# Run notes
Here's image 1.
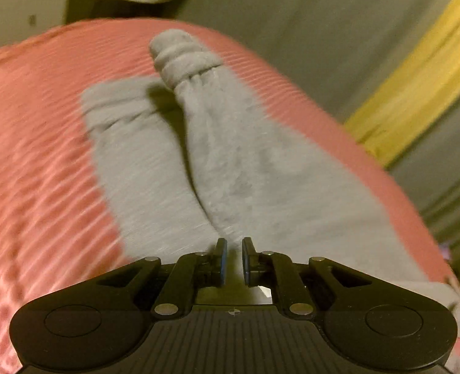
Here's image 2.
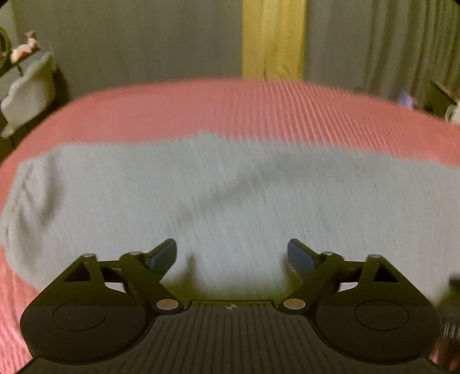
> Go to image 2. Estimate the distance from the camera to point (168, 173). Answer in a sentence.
The depth is 23.9 centimetres.
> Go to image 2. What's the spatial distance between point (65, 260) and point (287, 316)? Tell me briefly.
roughly 22.2 centimetres
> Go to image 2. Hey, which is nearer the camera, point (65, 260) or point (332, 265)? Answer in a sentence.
Point (332, 265) is closer to the camera.
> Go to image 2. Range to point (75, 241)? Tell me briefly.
18.7 centimetres, roughly.
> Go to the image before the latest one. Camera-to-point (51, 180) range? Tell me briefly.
14.4 centimetres.
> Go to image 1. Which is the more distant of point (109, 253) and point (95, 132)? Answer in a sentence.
Point (95, 132) sits farther back.
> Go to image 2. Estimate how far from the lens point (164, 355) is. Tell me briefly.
Approximately 4.1 centimetres.
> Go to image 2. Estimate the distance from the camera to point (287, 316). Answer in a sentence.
Its depth is about 5.6 centimetres.
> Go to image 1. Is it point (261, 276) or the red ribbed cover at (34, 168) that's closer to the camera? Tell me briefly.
Point (261, 276), I think.
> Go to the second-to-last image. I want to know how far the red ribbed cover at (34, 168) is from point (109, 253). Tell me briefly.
Around 10.3 centimetres.
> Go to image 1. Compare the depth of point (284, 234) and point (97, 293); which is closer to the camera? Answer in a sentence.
Point (97, 293) is the nearer one.
